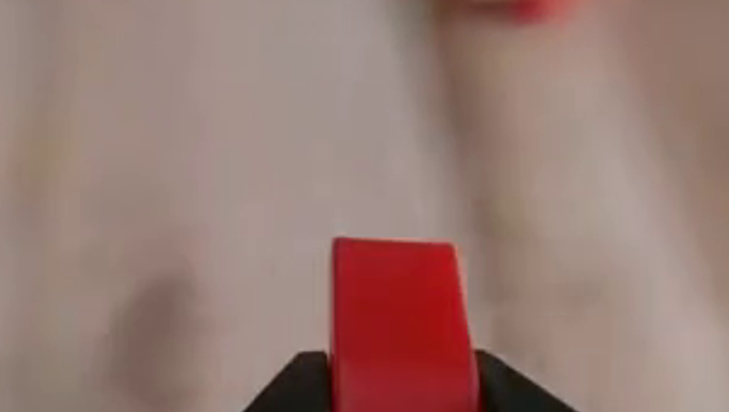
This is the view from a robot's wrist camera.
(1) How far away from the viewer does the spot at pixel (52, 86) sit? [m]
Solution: 0.196 m
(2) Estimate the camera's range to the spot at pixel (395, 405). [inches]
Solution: 3.5 in
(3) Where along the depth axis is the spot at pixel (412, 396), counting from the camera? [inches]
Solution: 3.5 in
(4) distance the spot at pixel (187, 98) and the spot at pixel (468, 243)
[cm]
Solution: 7.8 cm
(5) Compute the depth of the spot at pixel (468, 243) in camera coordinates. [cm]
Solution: 16.7 cm
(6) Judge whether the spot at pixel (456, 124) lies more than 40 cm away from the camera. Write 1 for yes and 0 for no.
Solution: 0
